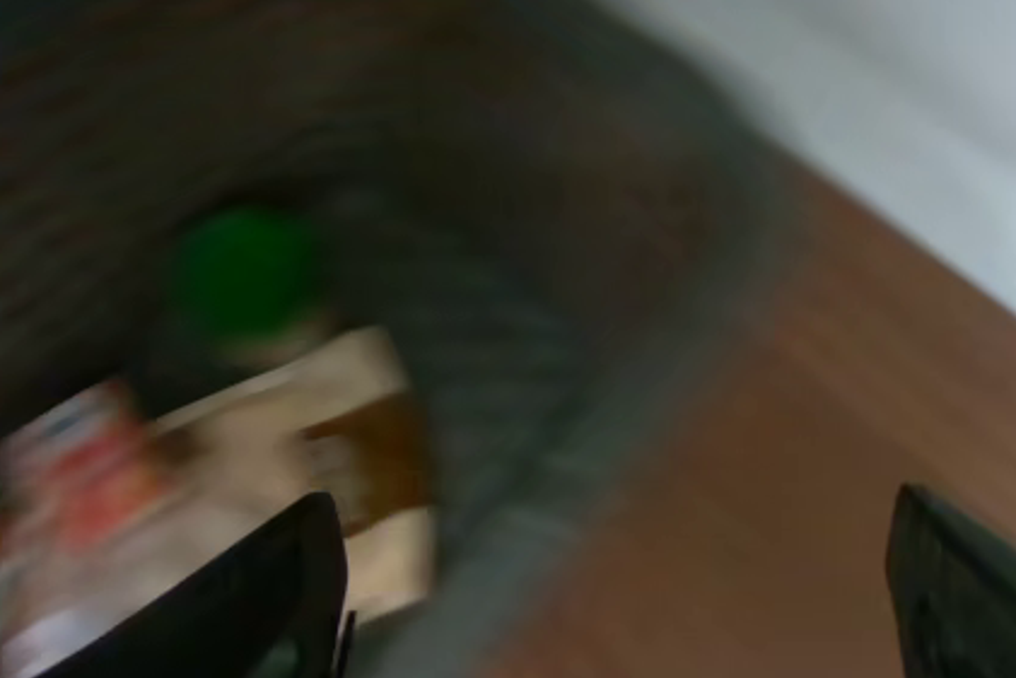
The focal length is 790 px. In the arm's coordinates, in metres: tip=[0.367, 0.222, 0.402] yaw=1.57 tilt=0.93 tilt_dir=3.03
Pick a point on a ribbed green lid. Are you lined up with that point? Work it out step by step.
Ribbed green lid: pixel (247, 261)
Where the gripper would land if lowered vertically: (512, 620)
Gap right in the picture ≈ -0.154 m
Gap up in the picture ≈ 0.167 m
Picture right, in the arm's axes = (cos(yaw), sin(yaw)) = (cos(1.57), sin(1.57)) = (0.001, 1.000)
Picture up, in the arm's axes = (-sin(yaw), cos(yaw)) = (-1.000, 0.001)
Move = gap right × picture right + gap up × picture up = -0.154 × (0.001, 1.000) + 0.167 × (-1.000, 0.001) = (-0.167, -0.154) m
Target = tip + move = (0.367, 0.222) + (-0.167, -0.154) = (0.200, 0.068) m
Length of the move = √((-0.167)² + (-0.154)²) = 0.227 m
Lined up (within 0.02 m)? 0.227 ≥ 0.02, so no
